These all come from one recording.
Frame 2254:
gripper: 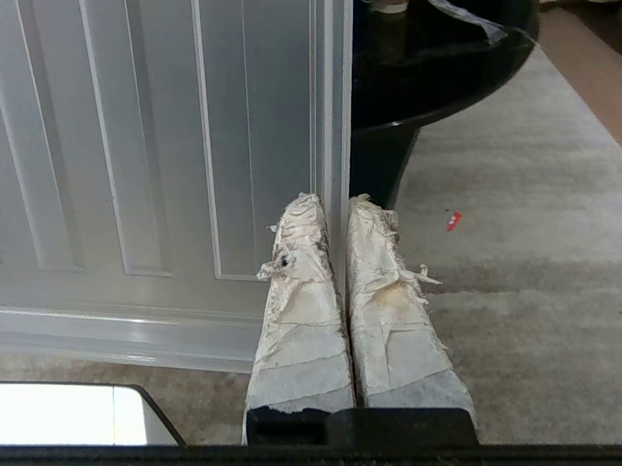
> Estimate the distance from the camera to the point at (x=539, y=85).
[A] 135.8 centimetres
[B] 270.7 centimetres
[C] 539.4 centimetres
A
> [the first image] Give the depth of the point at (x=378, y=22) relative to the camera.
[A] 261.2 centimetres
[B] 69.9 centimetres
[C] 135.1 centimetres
B
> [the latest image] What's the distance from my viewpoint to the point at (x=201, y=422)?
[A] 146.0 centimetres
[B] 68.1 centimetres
B
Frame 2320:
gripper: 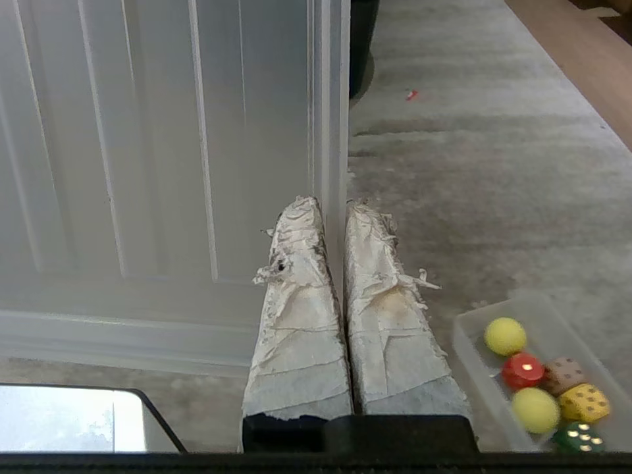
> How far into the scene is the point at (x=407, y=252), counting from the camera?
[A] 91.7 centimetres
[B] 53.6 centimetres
A
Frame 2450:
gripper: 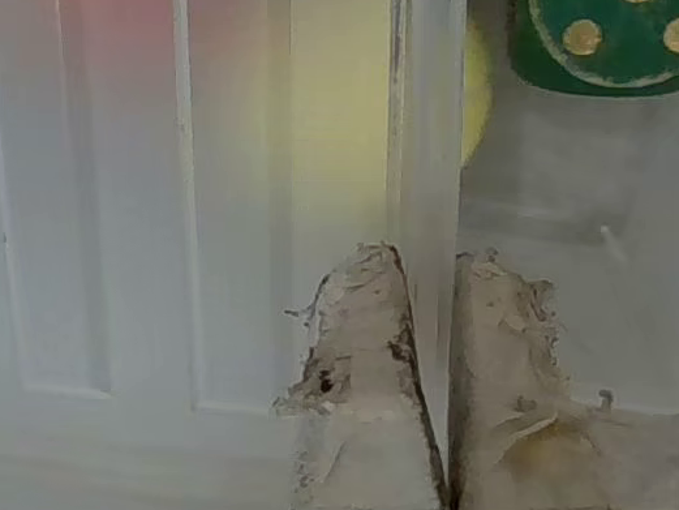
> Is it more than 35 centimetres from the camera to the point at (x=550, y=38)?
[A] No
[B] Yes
A
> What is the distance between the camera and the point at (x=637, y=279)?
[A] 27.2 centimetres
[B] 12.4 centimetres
A
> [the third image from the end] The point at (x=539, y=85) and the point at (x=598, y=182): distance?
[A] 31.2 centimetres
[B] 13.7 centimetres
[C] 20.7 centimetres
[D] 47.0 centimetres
D
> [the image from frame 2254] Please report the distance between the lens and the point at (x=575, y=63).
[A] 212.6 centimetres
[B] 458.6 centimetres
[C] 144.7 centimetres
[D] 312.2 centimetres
C
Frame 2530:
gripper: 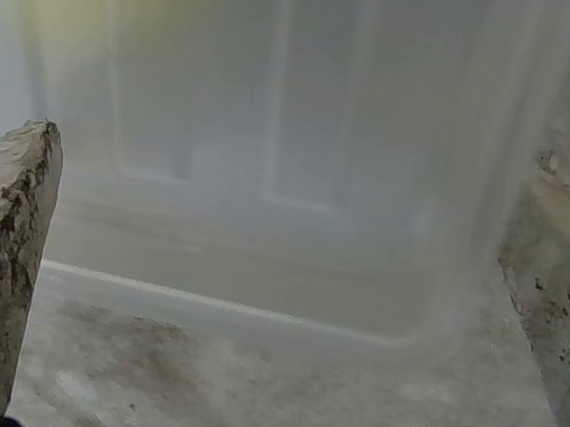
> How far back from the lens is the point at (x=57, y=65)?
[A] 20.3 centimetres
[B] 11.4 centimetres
A
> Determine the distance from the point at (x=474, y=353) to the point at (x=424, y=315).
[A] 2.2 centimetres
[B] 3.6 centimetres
B
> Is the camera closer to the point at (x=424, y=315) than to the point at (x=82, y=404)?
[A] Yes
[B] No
A
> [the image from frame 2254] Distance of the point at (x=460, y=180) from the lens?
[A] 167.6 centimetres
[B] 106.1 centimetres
B
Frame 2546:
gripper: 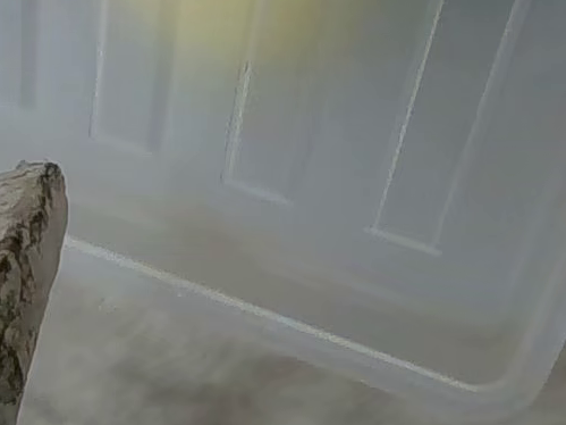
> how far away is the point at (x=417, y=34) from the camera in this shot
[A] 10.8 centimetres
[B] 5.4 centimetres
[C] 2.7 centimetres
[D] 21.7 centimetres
D
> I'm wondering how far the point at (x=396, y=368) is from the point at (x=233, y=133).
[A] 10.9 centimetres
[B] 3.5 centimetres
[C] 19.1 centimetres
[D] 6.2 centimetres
A
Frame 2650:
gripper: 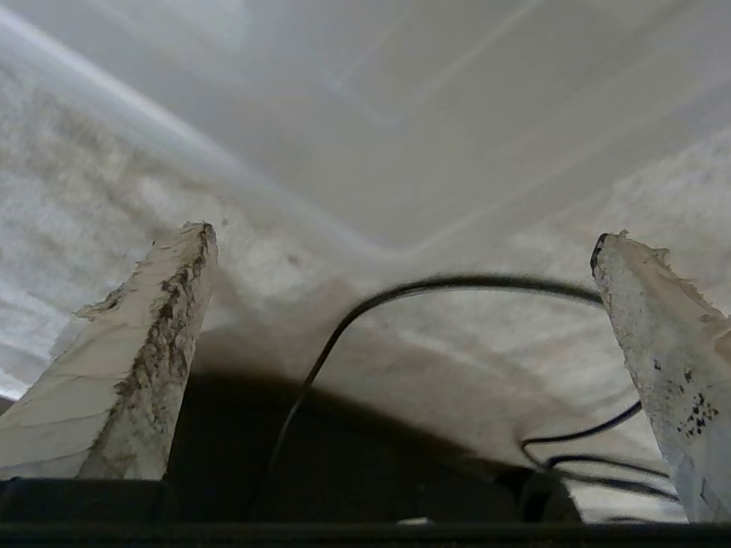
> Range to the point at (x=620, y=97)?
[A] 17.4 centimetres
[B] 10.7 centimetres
A
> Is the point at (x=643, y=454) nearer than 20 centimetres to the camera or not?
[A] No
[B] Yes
A
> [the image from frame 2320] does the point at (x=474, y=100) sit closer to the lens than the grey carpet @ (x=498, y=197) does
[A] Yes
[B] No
B
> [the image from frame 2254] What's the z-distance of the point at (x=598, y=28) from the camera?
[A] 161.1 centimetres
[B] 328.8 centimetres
A
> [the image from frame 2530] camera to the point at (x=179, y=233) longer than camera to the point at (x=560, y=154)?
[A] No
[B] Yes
B
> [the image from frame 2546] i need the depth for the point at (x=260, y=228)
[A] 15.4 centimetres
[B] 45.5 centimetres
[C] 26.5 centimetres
C
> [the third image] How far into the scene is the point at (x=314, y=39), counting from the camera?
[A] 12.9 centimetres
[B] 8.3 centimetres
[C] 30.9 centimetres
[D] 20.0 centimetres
D
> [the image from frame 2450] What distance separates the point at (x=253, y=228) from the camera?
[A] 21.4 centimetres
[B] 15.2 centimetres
A
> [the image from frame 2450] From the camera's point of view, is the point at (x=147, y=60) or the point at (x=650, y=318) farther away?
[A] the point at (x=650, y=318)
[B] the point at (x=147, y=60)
A
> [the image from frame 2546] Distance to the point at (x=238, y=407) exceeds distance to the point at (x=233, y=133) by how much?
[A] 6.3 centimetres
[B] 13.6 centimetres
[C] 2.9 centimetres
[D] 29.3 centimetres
A
